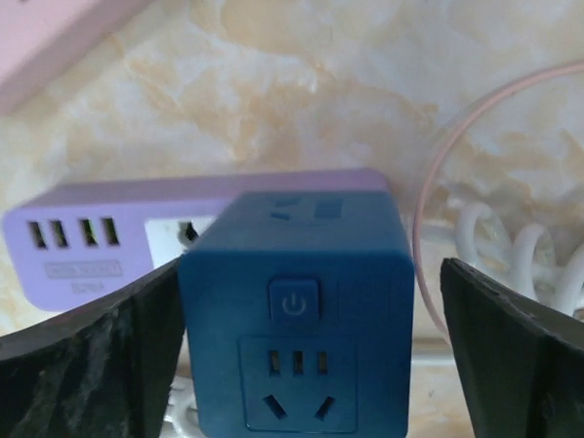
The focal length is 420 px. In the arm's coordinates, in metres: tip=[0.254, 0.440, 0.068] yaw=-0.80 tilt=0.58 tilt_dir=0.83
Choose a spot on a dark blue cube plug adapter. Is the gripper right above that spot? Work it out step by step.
Dark blue cube plug adapter: pixel (300, 301)
Where the gripper would land: (317, 264)
Offset right in the picture: about -0.002 m
Offset up in the picture: about 0.010 m, ignoring height (the point only appears below the landing spot because of the viewpoint)
Picture right, in the arm's axes = (cos(yaw), sin(yaw)) = (cos(-0.80), sin(-0.80)) = (0.697, -0.717)
Picture up, in the arm's axes = (-sin(yaw), cos(yaw)) = (0.717, 0.697)
Move = offset right * picture right + offset up * picture up = -0.002 * (0.697, -0.717) + 0.010 * (0.717, 0.697) = (0.006, 0.008) m
Goal = tip + move = (0.254, 0.440) + (0.006, 0.008) = (0.260, 0.448) m
Distance to move = sqrt(0.006^2 + 0.008^2) = 0.010 m
Lined up (within 0.02 m)? 0.010 < 0.02, so yes
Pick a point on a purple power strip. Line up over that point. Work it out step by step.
Purple power strip: pixel (100, 253)
Where the gripper would land: (317, 264)
Offset right in the picture: about -0.090 m
Offset up in the picture: about -0.006 m, ignoring height (the point only appears above the landing spot because of the viewpoint)
Picture right, in the arm's axes = (cos(yaw), sin(yaw)) = (cos(-0.80), sin(-0.80)) = (0.697, -0.717)
Picture up, in the arm's axes = (-sin(yaw), cos(yaw)) = (0.717, 0.697)
Move = offset right * picture right + offset up * picture up = -0.090 * (0.697, -0.717) + (-0.006) * (0.717, 0.697) = (-0.067, 0.060) m
Goal = tip + move = (0.254, 0.440) + (-0.067, 0.060) = (0.187, 0.500) m
Distance to move = sqrt((-0.067)^2 + 0.060^2) = 0.090 m
Lined up before the move (within 0.02 m)? 0.090 >= 0.02, so no
